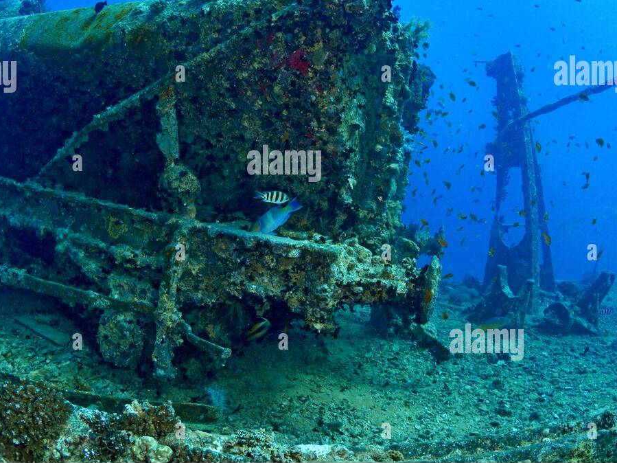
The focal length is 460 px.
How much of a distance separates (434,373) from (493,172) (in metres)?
16.0

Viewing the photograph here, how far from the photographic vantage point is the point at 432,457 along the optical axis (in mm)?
3377

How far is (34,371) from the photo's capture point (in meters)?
4.96

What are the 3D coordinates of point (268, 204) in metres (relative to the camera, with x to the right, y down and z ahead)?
(-0.53, -0.36, 5.88)

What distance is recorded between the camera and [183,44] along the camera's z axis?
18.5ft

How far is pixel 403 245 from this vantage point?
8264 millimetres

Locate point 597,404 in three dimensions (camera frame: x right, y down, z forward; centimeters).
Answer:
(490, 292, 831)

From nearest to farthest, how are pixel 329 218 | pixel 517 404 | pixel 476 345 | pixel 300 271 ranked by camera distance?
pixel 300 271 → pixel 329 218 → pixel 517 404 → pixel 476 345

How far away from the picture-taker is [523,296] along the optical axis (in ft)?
45.5

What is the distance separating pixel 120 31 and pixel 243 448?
5.51 m

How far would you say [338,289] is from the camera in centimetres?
495

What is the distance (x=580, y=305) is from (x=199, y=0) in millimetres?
15394

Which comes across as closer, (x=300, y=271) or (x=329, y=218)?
(x=300, y=271)

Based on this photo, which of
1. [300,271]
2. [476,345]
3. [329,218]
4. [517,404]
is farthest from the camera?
[476,345]

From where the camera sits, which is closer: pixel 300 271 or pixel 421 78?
pixel 300 271

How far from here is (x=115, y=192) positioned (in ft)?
20.3

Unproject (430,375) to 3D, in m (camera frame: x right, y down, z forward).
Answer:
(2.02, 2.37, 7.94)

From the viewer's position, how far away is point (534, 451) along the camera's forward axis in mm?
3221

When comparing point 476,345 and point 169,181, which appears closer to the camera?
point 169,181

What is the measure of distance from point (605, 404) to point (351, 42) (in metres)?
7.50

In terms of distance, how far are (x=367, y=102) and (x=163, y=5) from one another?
3.12 meters

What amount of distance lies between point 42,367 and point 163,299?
1.58m

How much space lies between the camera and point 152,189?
5.96 meters
